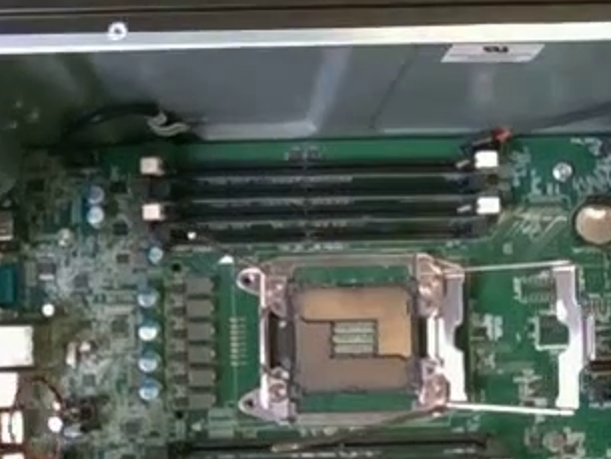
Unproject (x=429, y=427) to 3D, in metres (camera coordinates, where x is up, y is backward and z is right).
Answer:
(-0.090, -0.354, 0.056)

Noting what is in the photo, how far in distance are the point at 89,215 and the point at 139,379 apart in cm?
7.7

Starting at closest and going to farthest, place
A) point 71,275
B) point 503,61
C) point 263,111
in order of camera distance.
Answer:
point 503,61
point 263,111
point 71,275

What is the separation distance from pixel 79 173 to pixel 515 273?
0.205 metres

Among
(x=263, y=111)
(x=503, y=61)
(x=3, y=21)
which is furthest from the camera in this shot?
(x=263, y=111)

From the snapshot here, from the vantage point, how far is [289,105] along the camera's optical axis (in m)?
0.313

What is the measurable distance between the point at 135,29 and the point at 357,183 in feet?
0.556

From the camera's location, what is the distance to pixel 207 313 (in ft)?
1.144

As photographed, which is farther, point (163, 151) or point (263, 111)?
point (163, 151)

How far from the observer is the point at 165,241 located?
0.346 m

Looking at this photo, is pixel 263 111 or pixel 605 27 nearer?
pixel 605 27

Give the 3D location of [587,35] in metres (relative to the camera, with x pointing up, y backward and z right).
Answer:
(0.053, -0.225, 0.077)

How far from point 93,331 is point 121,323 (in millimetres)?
13

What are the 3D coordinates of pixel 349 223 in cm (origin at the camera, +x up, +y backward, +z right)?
(0.2, -36.3, 2.0)

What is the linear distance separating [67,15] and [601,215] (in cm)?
25.7

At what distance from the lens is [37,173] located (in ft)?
1.172

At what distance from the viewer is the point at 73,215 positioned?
35.6 cm

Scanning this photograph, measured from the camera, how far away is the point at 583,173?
1.229ft

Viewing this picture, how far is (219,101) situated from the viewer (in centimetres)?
31.3

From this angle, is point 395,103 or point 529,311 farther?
point 529,311

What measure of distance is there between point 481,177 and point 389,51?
116 millimetres

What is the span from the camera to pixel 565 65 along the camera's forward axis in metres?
0.275

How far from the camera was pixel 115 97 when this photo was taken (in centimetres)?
30.1
